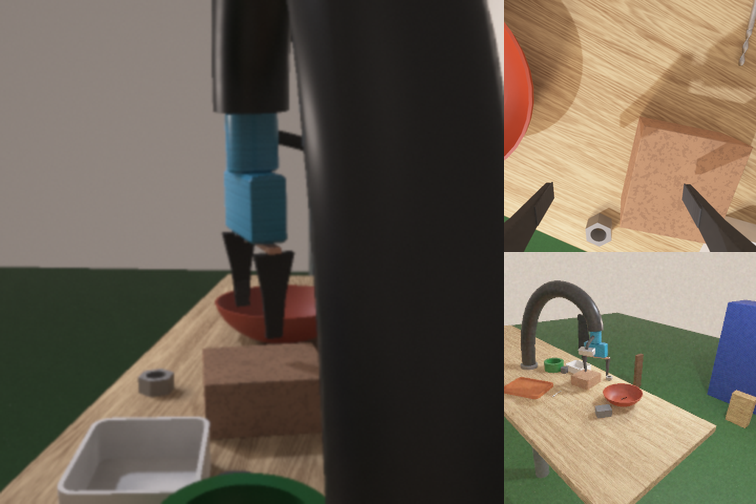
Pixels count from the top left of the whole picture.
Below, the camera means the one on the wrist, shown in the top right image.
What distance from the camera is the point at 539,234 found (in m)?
1.17

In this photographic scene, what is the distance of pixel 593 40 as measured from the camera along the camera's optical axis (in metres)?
0.17

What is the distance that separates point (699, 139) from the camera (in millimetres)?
151

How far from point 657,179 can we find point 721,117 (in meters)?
0.11

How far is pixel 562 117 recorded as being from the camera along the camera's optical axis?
192mm

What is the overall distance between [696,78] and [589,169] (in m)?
0.17

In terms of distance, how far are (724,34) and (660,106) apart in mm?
98

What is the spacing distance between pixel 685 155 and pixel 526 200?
0.21 m

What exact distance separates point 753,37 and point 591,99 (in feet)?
0.60

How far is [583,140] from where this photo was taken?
0.20 meters

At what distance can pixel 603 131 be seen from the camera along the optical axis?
19.8 centimetres

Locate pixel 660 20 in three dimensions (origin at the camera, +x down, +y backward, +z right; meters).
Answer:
(-0.109, -0.174, 0.031)

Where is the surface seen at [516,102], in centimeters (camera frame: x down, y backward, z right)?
(-2.7, -18.1, -12.9)

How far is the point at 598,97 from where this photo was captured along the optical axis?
18.9cm

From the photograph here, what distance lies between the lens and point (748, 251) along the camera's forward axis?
7.5cm

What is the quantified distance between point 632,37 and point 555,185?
0.20 metres

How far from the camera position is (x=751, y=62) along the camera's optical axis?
0.19 m

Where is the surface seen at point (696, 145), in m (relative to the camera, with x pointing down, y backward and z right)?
(0.017, -0.152, 0.059)
